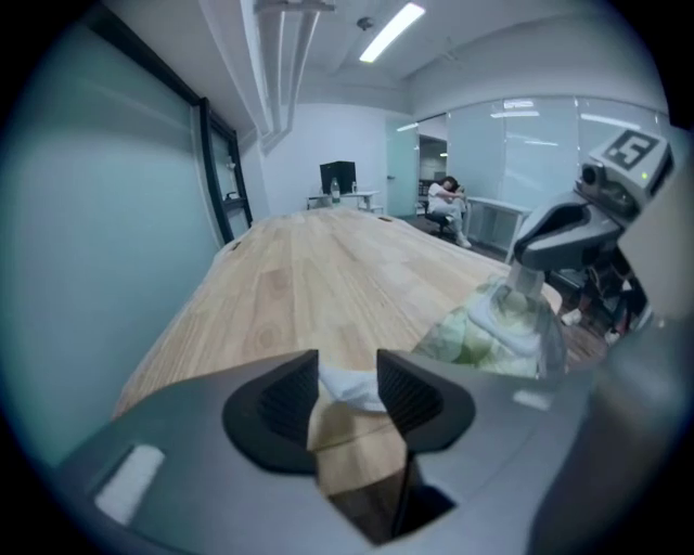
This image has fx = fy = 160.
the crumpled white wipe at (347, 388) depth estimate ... 13.8 cm
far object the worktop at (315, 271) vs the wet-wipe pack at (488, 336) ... The worktop
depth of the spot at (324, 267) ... 36.9 cm
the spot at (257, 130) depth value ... 152.7 cm
